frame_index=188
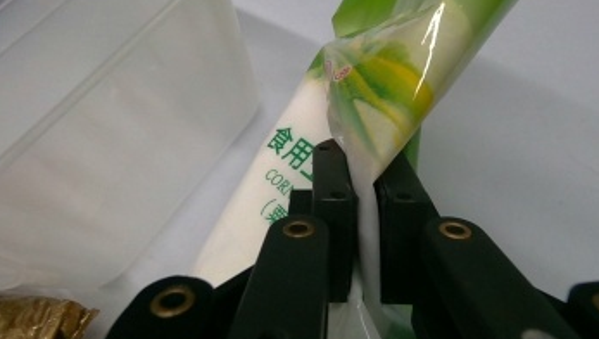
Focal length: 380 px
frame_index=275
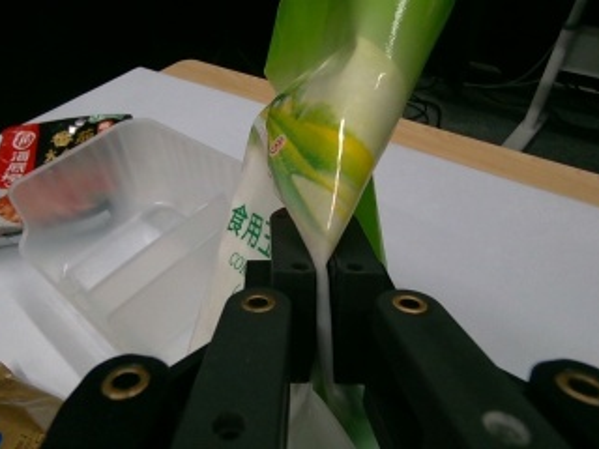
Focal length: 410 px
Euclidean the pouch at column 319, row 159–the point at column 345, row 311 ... 0.034 m
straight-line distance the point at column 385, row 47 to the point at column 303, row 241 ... 0.045 m
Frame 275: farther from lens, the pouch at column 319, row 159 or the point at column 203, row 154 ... the point at column 203, row 154
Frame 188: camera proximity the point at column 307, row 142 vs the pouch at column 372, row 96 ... the pouch at column 372, row 96
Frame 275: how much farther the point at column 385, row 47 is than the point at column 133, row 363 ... 0.027 m
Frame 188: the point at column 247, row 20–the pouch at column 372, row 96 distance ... 0.171 m
